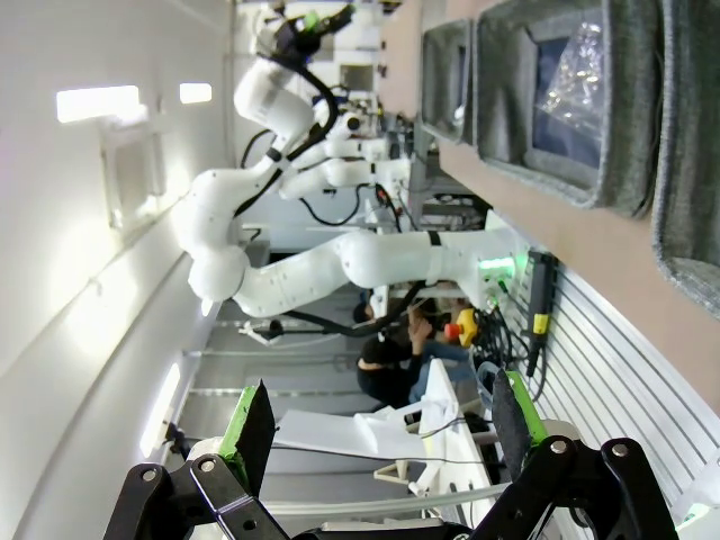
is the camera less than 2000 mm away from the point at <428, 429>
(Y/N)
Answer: Y
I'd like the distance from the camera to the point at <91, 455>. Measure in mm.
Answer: Close to 1939 mm.
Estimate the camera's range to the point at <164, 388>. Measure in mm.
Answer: Somewhere near 3120 mm.
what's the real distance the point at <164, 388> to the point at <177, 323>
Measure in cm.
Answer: It comes to 70.3 cm.
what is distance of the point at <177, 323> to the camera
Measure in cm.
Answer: Roughly 360.5 cm from the viewpoint.
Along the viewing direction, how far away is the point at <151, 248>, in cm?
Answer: Estimated at 300.9 cm.
